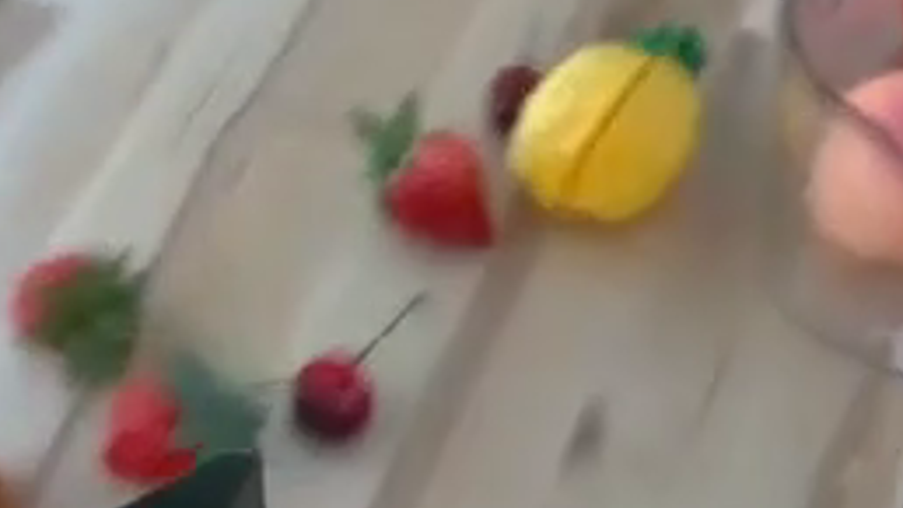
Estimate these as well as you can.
**If the lemon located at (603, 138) gets towed away from the middle of the image, which side goes first, left or right? Return JSON.**
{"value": "right"}

**If a robot told to pick up whichever of the strawberry located at (425, 166) or the lemon is on the right grabbed the wrong one, which did it grab? Return JSON.**
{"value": "the strawberry"}

